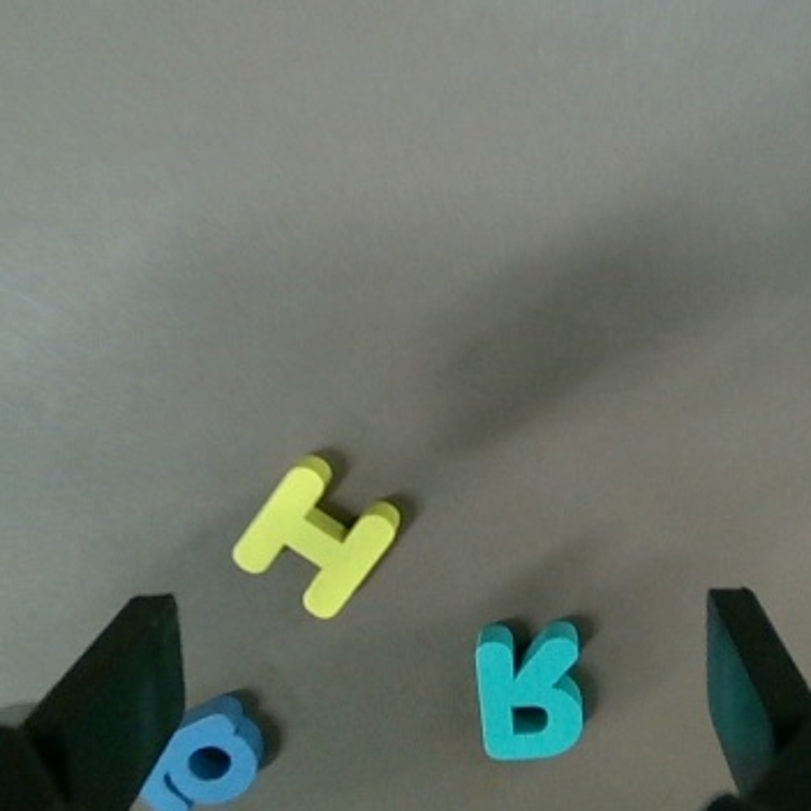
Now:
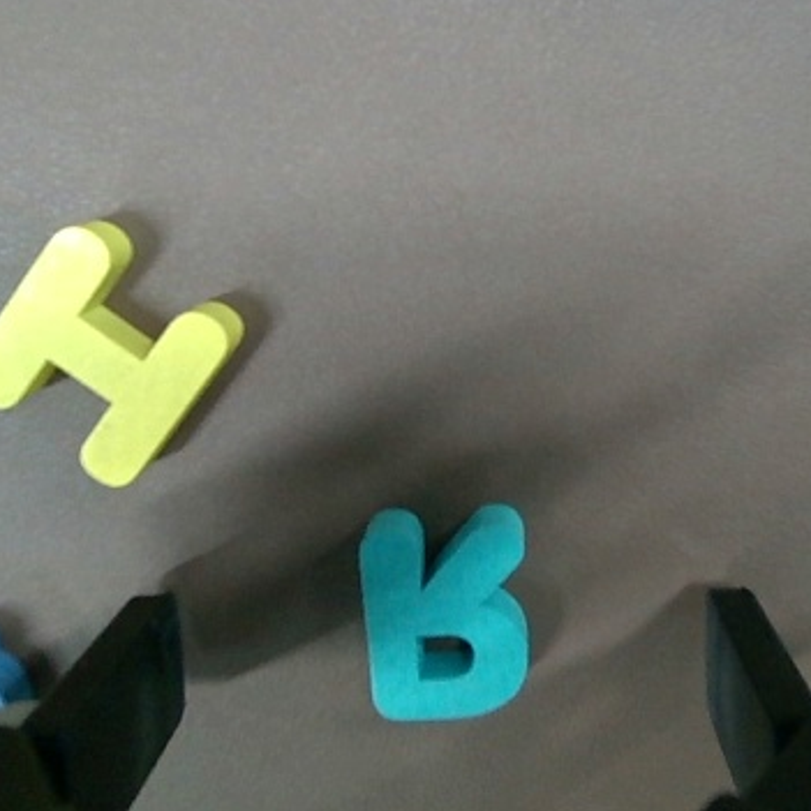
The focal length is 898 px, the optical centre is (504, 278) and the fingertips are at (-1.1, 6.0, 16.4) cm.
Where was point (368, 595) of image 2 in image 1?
[480, 682]
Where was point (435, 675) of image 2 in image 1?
[524, 731]
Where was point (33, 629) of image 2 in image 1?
[263, 702]
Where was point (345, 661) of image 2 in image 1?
[467, 724]
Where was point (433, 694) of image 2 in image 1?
[523, 742]
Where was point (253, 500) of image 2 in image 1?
[408, 622]
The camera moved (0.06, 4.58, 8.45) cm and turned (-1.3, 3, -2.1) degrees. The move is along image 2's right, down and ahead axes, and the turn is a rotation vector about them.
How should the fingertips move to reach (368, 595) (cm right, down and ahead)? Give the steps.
In image 1: (480, 682)
Lens distortion: small
Corrected for the turn = (480, 682) rotated by (1.3, -3, 2.1) degrees = (419, 657)
Shift in y = 657 - 595 = 62 px
Pixels from centre = 657 - 278 = 379 px
Depth = (focal length * move down - pixels from centre * move ahead) / shift = (898 * 4.58 - 379 * 8.45) / 62 = (4112.84 - 3202.55) / 62 = 910.29 / 62 = 14.7 cm
Right of the camera = (x - centre x) * depth / focal length = (368 - 504) * 14.7 / 898 = -2.2 cm
Down from the camera = (y - centre y) * depth / focal length = (595 - 278) * 14.7 / 898 = 5.2 cm
Offset = (right, down, depth) - fingertips = (-2.2, 5.2, 14.7) - (-1.1, 6.0, 16.4) = (-1.1, -0.8, -1.7) cm
If I closed now, would that point be between the fingertips? yes
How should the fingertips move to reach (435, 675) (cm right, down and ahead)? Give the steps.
In image 1: (524, 731)
Lens distortion: small, but the point shifts too little to triangulate reliably
Depth by eye ≈ 14.4 cm
Right of the camera = (x - centre x) * depth / focal length = (435 - 504) * 14.4 / 898 = -1.1 cm
Down from the camera = (y - centre y) * depth / focal length = (675 - 278) * 14.4 / 898 = 6.4 cm
Offset = (right, down, depth) - fingertips = (-1.1, 6.4, 14.4) - (-1.1, 6.0, 16.4) = (0.0, 0.4, -2.0) cm
If I closed now, would that point be between the fingertips? yes
